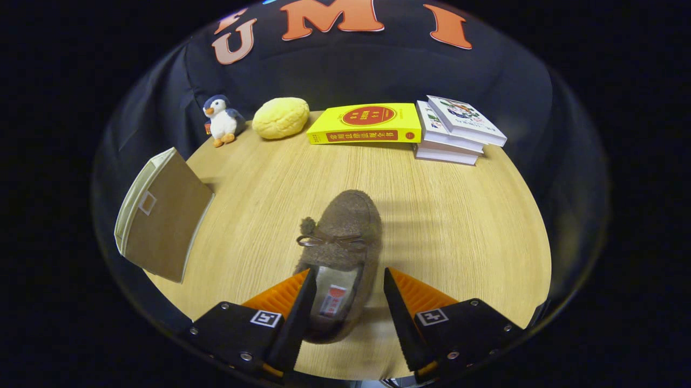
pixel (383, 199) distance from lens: 291 mm.
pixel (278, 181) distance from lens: 343 mm.
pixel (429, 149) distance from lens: 332 mm.
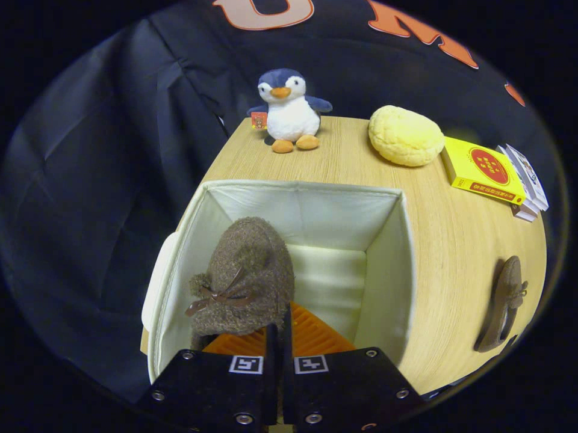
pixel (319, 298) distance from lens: 257 mm.
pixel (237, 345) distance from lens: 78 mm.
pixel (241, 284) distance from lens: 118 mm.
